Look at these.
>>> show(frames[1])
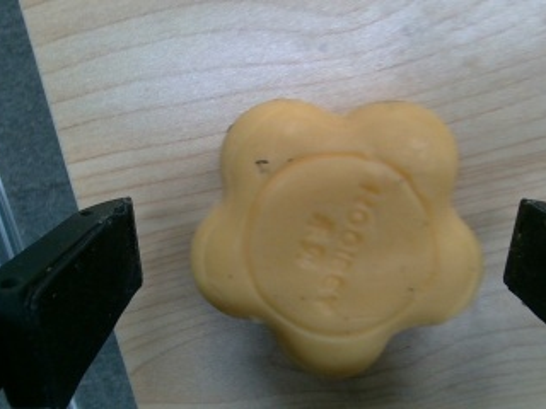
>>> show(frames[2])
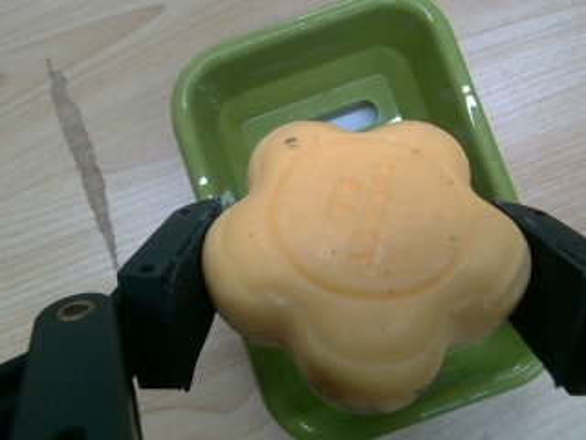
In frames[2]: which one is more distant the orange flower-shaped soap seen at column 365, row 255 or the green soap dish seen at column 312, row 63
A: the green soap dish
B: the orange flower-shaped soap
A: the green soap dish
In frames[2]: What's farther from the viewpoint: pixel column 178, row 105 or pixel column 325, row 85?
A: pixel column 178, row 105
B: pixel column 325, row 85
B: pixel column 325, row 85
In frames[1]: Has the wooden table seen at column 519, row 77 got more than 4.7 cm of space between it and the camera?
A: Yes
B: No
A: Yes
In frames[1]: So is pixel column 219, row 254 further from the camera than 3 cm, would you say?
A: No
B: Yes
B: Yes
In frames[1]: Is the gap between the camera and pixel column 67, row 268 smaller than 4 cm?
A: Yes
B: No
B: No
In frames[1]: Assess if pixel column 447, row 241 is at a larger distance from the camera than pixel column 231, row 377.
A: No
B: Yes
A: No
